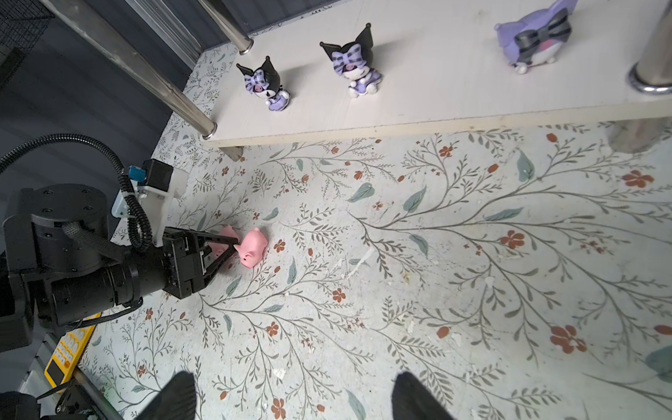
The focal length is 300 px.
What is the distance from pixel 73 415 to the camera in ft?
1.184

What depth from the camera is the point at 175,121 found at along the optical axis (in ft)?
2.137

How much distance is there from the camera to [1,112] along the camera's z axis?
0.467m

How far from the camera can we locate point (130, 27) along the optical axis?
0.654 m

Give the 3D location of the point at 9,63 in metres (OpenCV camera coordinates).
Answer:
(-0.485, -0.205, 0.378)

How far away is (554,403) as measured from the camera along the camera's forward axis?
8.70 inches

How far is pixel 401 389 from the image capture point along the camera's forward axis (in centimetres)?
9.0

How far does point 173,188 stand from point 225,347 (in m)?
0.193

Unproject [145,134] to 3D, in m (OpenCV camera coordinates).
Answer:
(-0.490, -0.182, 0.699)

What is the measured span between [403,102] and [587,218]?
0.171m

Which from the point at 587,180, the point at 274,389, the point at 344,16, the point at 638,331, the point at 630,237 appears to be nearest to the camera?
the point at 638,331

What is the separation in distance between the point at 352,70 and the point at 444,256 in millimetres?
189

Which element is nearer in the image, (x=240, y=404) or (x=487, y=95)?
(x=487, y=95)

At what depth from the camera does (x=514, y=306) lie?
0.253 metres

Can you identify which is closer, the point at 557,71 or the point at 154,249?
the point at 557,71

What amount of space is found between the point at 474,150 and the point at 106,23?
417mm

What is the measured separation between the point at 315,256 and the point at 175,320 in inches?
9.38

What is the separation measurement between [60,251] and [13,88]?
0.530m

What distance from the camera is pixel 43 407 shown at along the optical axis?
17.70 inches

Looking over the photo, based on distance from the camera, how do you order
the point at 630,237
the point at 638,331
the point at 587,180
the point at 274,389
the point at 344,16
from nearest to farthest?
the point at 638,331 → the point at 630,237 → the point at 587,180 → the point at 274,389 → the point at 344,16

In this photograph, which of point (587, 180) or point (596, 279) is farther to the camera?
point (587, 180)

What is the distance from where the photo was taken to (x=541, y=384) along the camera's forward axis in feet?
0.747

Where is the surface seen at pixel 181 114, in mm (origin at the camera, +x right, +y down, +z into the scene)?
(-222, -127, 397)
